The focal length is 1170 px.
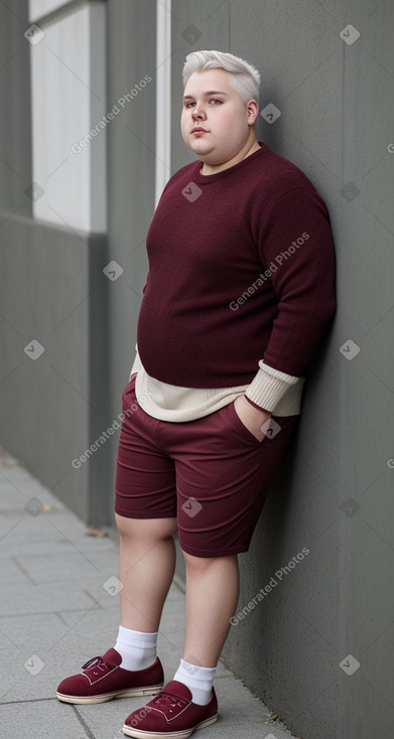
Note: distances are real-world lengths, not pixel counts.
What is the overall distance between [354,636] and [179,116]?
2.25 m

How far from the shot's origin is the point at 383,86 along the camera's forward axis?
2.91 m

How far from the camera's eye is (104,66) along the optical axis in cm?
586

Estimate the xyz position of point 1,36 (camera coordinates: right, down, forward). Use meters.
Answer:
(-1.36, -2.31, 8.10)

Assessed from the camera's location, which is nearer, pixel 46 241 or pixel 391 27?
pixel 391 27

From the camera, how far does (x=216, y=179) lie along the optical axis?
3414mm

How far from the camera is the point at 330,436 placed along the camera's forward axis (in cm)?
329

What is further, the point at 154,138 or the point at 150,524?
the point at 154,138

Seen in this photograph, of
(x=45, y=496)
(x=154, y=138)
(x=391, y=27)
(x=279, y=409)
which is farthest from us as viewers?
(x=45, y=496)

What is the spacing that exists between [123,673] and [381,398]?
1422 millimetres

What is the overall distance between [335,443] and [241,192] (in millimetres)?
754

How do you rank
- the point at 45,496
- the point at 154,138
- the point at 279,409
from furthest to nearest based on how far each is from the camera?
the point at 45,496
the point at 154,138
the point at 279,409

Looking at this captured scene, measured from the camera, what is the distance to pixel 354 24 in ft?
10.1

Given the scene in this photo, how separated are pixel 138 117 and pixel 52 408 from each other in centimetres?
196

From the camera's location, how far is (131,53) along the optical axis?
17.9 ft

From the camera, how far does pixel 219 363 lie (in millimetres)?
3408

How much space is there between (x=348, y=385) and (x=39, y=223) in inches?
164

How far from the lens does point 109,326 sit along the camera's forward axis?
5.91m

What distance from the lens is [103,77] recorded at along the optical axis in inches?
231

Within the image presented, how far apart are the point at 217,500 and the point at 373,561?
0.55 meters

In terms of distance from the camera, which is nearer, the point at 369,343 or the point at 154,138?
the point at 369,343

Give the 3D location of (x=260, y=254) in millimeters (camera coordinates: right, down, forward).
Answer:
(178, -324, 3279)

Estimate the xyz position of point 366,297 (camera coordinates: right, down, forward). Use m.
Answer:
(0.44, -0.19, 3.04)
